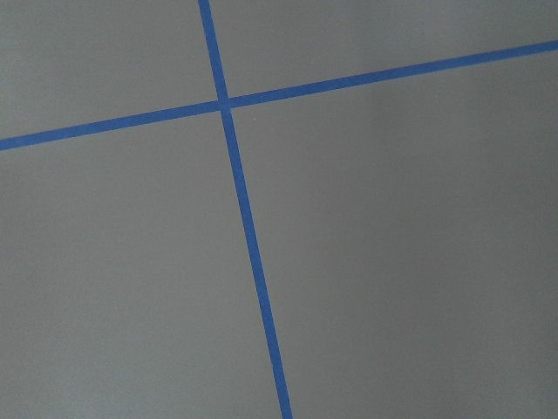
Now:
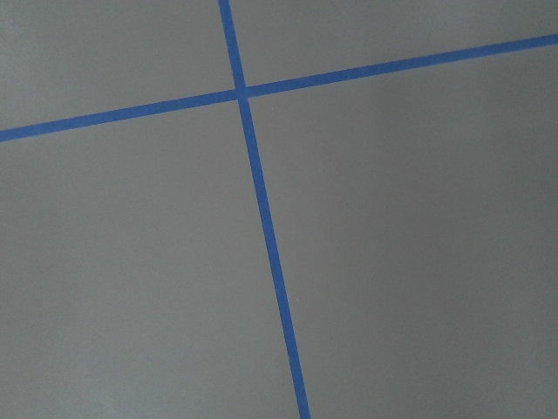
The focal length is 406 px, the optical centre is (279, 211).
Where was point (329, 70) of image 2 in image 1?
[309, 81]
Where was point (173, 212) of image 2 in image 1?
[157, 222]
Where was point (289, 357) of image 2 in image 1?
[273, 364]
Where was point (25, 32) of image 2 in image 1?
[10, 45]
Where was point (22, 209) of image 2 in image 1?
[6, 219]
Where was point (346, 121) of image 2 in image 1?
[327, 132]
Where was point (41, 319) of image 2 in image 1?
[25, 329]
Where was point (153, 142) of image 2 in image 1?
[136, 153]
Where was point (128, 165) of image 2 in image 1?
[112, 175]
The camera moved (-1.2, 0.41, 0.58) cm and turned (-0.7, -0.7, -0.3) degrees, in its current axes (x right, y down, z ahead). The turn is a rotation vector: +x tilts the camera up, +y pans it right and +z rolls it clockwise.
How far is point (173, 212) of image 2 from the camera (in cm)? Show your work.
In image 1: (157, 222)
Lens distortion: small
With the camera's turn undone = (157, 222) rotated by (0.7, 0.7, 0.3) degrees = (162, 216)
Shift in x = 162 - 173 = -11 px
Pixels from centre = 162 - 279 = -117 px
Depth = (focal length · move right - pixels from centre · move ahead) / shift = (406 · (-1.2) - (-117) · 0.58) / (-11) = (-487.2 - (-67.86)) / (-11) = -419.34 / (-11) = 38.1 cm
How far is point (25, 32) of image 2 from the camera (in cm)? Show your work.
In image 1: (10, 45)
Lens distortion: small
With the camera's turn undone = (10, 45) rotated by (0.7, 0.7, 0.3) degrees = (17, 39)
Shift in x = 17 - 25 = -8 px, too small to triangulate
Depth ≈ 36.7 cm
